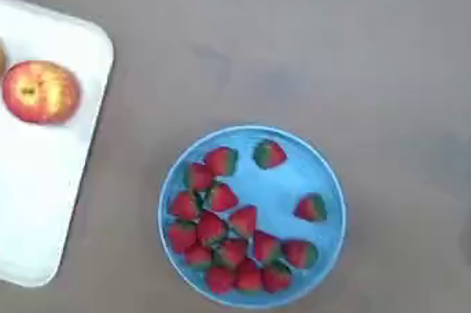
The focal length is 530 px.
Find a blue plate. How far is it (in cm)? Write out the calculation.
Location: (272, 190)
Opposite edges: (158, 216), (345, 216)
Apparent size = 345 - 158 = 187 px
Real size ≈ 19.8 cm
Depth = focal length * real size / apparent size = 530 * 19.8 / 187 = 56.1 cm
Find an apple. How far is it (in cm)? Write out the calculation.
Location: (40, 91)
Opposite edges: (3, 92), (80, 92)
Apparent size = 80 - 3 = 77 px
Real size ≈ 7.6 cm
Depth = focal length * real size / apparent size = 530 * 7.6 / 77 = 52.3 cm
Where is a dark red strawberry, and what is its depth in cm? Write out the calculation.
Location: (300, 251)
Opposite edges: (283, 253), (317, 253)
Apparent size = 317 - 283 = 34 px
Real size ≈ 3.6 cm
Depth = focal length * real size / apparent size = 530 * 3.6 / 34 = 56.1 cm
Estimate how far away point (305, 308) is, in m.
0.595
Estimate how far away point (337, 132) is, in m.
0.566
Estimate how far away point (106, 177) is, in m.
0.592
